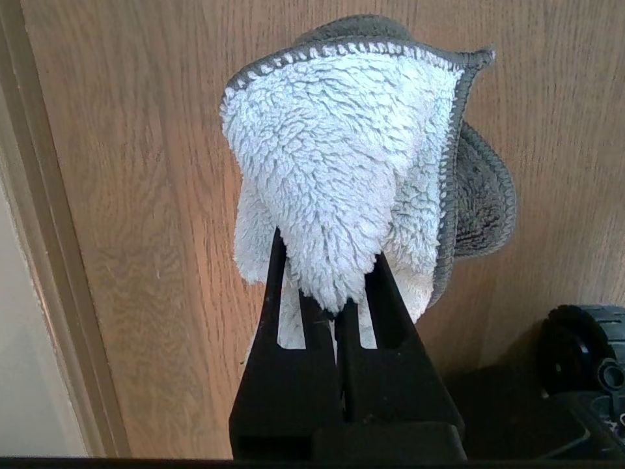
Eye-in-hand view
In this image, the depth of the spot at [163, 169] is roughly 45.0 cm.
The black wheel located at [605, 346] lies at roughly 43.7 cm from the camera.
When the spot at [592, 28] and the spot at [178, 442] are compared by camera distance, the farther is the spot at [178, 442].
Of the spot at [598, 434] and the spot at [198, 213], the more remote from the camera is the spot at [198, 213].
